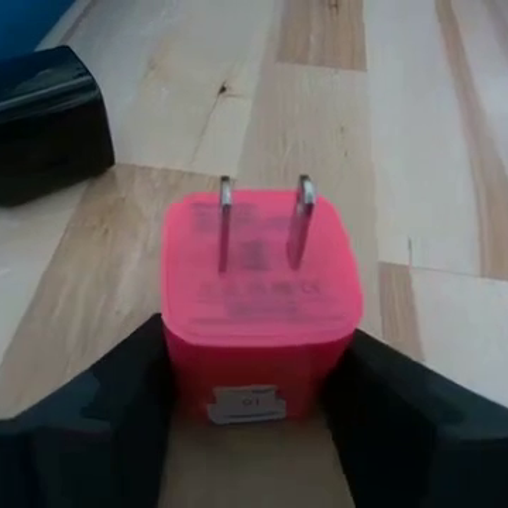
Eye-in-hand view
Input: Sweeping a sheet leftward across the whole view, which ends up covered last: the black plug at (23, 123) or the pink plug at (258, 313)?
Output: The black plug
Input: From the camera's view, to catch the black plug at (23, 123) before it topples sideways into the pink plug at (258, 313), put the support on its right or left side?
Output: Right
